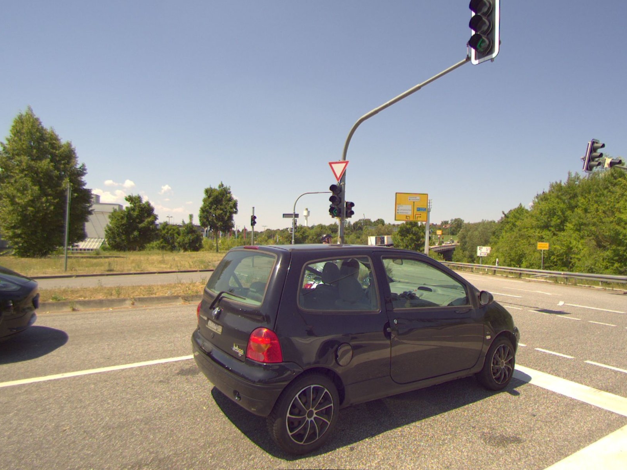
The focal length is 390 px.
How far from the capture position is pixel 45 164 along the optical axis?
22.1 metres

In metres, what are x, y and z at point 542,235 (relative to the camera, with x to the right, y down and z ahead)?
(22.64, 0.04, 37.62)

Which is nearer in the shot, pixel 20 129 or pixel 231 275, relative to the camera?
pixel 231 275

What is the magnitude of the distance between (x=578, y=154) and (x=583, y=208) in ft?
77.4

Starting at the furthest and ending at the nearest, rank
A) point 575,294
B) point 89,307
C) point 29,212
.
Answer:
point 29,212 → point 575,294 → point 89,307

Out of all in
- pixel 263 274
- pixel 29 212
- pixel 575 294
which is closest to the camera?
pixel 263 274

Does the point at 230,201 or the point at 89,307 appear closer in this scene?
the point at 89,307

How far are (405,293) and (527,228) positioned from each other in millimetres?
46293

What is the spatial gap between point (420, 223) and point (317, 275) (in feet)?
195

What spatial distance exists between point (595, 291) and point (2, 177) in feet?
103

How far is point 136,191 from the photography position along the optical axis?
142ft

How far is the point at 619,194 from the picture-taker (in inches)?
1178

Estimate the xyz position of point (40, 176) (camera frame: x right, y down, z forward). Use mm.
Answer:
(-17340, -3546, 24950)

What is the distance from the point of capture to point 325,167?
46.0 feet

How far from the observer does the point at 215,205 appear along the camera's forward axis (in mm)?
44749

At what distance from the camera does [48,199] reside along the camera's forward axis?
22111mm

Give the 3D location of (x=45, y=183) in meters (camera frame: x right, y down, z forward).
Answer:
(-15.60, -2.90, 22.78)

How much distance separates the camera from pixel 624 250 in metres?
26.7

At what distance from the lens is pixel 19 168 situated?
22239mm

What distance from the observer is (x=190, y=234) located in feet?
171

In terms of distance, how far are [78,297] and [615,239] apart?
33.6 m

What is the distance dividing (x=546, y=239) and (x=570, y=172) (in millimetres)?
9714

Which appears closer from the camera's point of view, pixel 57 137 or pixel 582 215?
pixel 57 137
